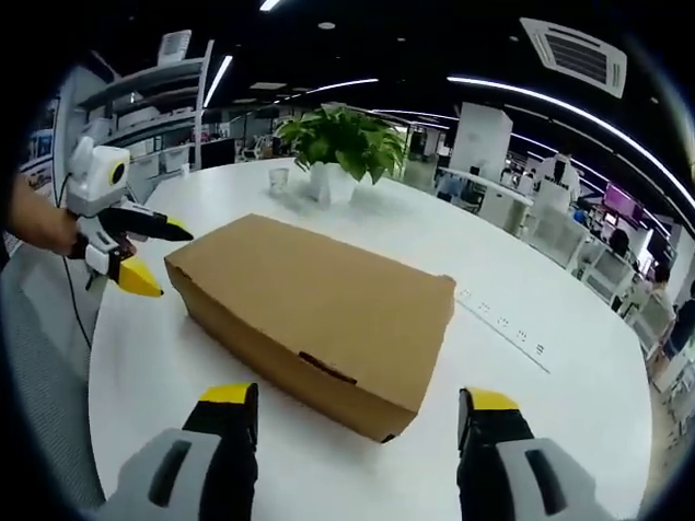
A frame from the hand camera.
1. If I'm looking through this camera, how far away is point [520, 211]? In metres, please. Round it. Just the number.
2.54
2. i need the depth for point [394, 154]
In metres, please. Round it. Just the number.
0.58
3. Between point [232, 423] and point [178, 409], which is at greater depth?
point [178, 409]
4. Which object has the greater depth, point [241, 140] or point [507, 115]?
point [241, 140]
